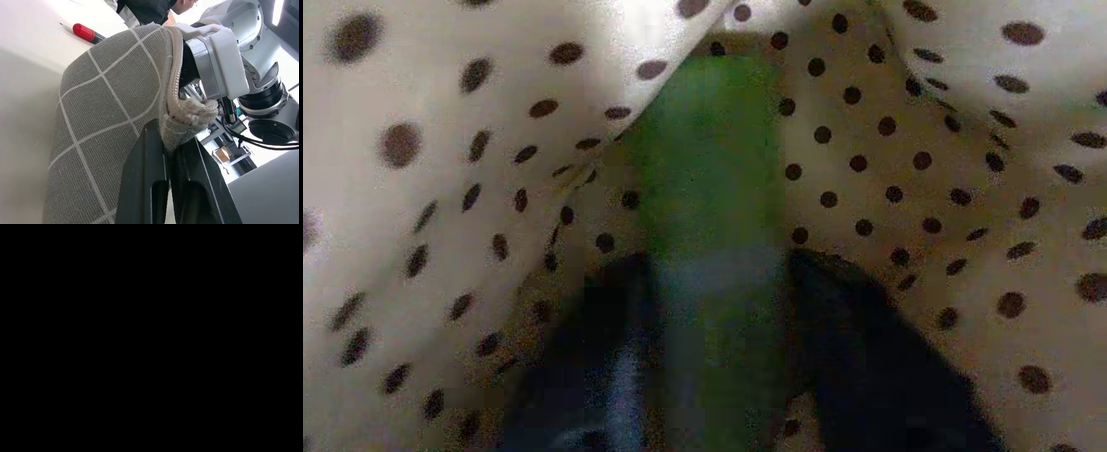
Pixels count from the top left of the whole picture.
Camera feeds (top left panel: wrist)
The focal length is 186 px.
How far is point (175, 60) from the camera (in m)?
0.087
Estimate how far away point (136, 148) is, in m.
0.067
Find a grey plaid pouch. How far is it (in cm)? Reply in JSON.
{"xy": [107, 107], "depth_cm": 11.8}
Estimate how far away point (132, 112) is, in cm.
11.3
